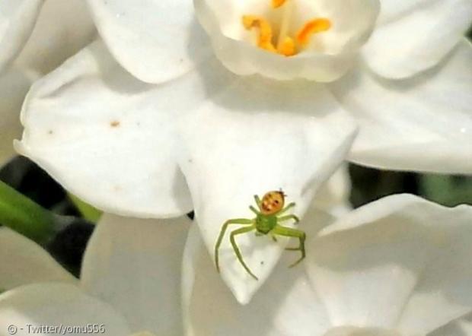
Query: Tell me if the white petal located at <259, 161> is nearer to the camera than 0.05 m.
Result: no
Query: Tell me if the spider located at <263, 226> is nearer to the camera than 0.3 m.
Result: yes
Query: Tell me if the point at <69, 24> is nearer to the camera than 0.31 m.
Result: yes
Query: Tell me if the orange stamen located at <312, 30> is nearer to the camera than 0.3 m.
Result: yes
Query: Tell me if the point at <330, 281> is nearer to the camera than 0.3 m.
Result: yes
Query: Tell me if the point at <145, 135> is nearer to the camera than 0.05 m.
Result: no
